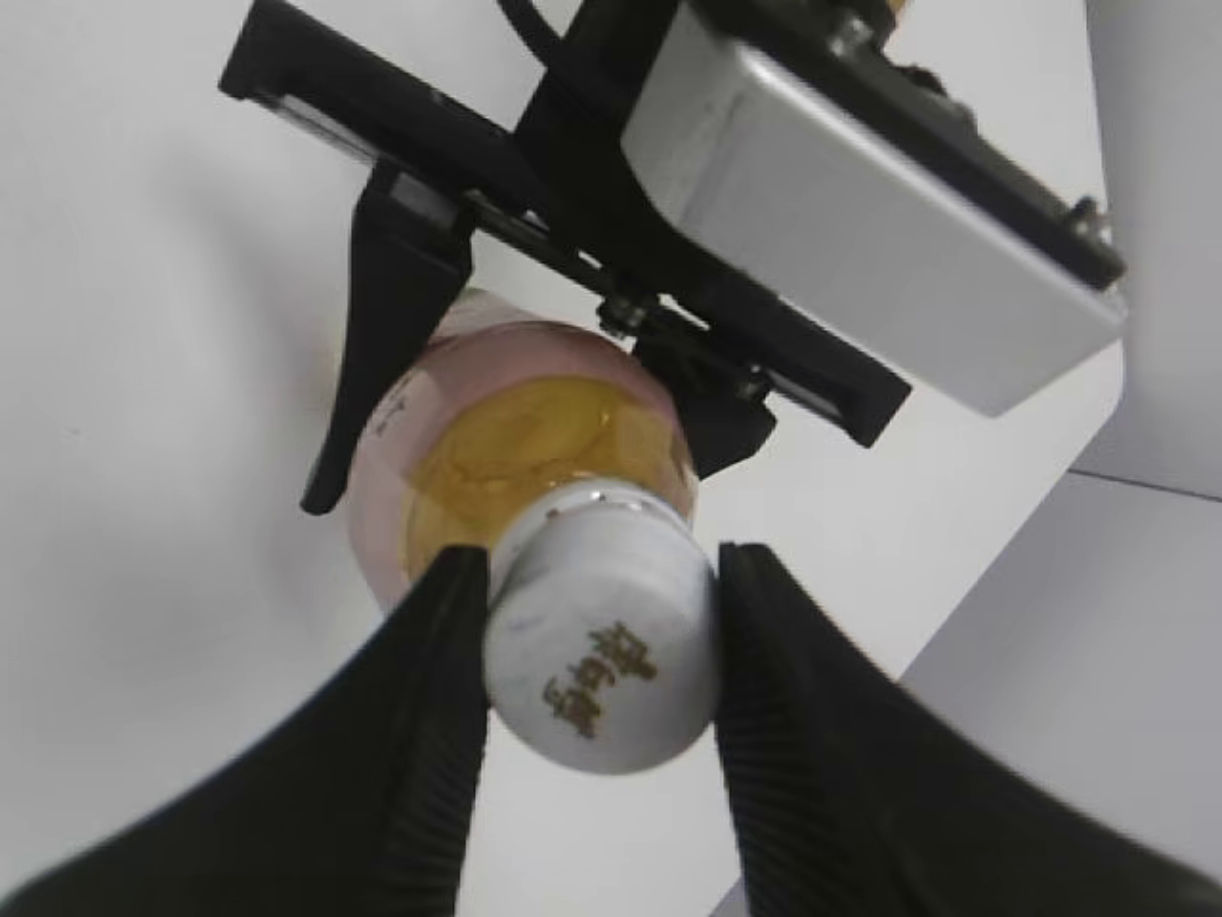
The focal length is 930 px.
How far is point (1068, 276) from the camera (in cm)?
11.5
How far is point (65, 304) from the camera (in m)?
0.270
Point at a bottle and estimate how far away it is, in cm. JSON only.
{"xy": [527, 444], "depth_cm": 13.8}
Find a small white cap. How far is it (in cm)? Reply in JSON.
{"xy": [600, 644], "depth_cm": 10.2}
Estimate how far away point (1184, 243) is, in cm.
59.6
